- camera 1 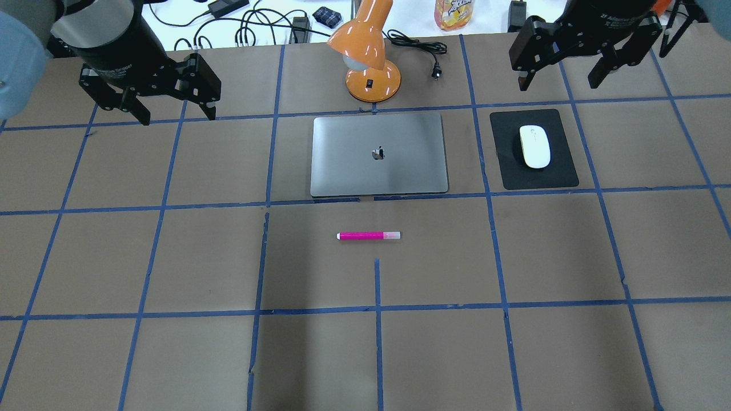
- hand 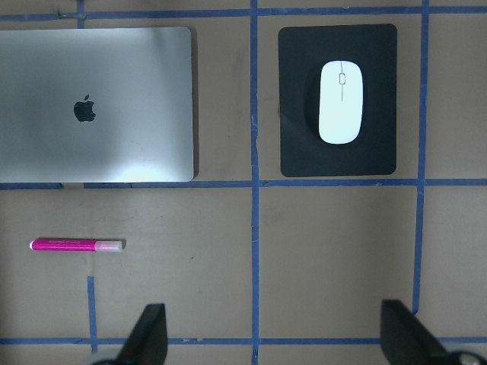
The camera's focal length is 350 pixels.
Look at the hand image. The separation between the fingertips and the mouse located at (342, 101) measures 38.0 centimetres.
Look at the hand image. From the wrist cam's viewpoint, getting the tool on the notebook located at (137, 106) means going up.
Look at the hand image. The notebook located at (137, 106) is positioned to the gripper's left.
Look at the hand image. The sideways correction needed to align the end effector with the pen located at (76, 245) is 25.9 centimetres left.
